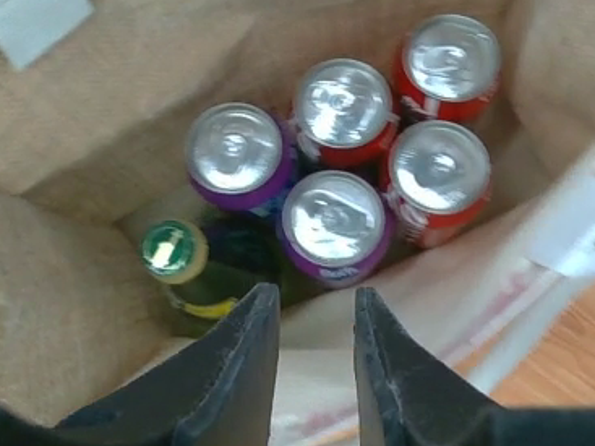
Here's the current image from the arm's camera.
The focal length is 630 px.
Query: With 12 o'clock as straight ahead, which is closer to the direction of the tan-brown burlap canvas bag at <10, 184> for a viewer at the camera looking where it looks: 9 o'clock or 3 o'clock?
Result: 9 o'clock
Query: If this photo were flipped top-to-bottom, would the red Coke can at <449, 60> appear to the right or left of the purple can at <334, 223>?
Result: right
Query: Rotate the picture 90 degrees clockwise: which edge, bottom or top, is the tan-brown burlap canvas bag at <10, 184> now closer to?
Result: top
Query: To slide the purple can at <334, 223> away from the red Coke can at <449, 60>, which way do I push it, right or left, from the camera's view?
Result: left
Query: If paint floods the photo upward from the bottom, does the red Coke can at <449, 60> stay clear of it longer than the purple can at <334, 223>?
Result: yes
